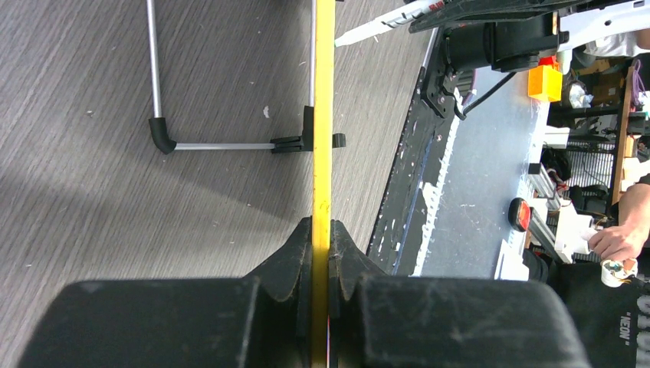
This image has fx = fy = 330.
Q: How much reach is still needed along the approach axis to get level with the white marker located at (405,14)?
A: 13.0 centimeters
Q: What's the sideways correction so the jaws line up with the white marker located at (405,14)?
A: 5.2 centimeters right
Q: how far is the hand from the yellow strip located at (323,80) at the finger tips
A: 6.9 centimeters
